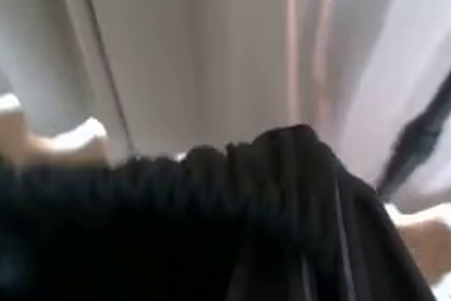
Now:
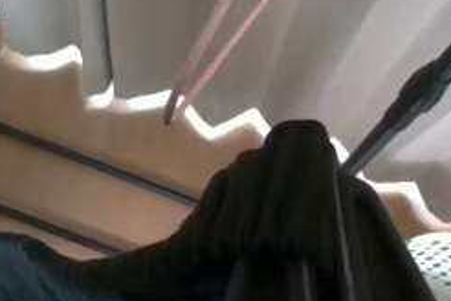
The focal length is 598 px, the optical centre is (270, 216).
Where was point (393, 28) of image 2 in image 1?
[394, 69]
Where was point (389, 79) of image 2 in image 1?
[401, 117]
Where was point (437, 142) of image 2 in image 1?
out of view
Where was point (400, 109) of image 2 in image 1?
[397, 165]
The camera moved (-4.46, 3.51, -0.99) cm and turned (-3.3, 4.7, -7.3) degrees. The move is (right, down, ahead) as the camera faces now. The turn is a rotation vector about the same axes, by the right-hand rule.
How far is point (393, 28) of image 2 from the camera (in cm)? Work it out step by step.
Match in image 1: (394, 69)
Lens distortion: small
Without the rotation = (394, 69) rotated by (3.3, -4.7, 7.3) degrees = (365, 48)
Parallax in x = 365 - 393 = -28 px
Pixels from centre = 365 - 270 = 95 px
Depth = (focal length × move right - pixels from centre × move ahead) / parallax = (598 × (-4.46) - 95 × (-0.99)) / (-28) = (-2667.08 - (-94.05)) / (-28) = -2573.03 / (-28) = 91.9 cm
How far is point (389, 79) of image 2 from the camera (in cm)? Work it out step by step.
Match in image 1: (401, 117)
Lens distortion: small
Without the rotation = (401, 117) rotated by (3.3, -4.7, 7.3) degrees = (365, 97)
Parallax in x = 365 - 389 = -24 px
Pixels from centre = 365 - 270 = 95 px
Depth = (focal length × move right - pixels from centre × move ahead) / parallax = (598 × (-4.46) - 95 × (-0.99)) / (-24) = (-2667.08 - (-94.05)) / (-24) = -2573.03 / (-24) = 107.2 cm
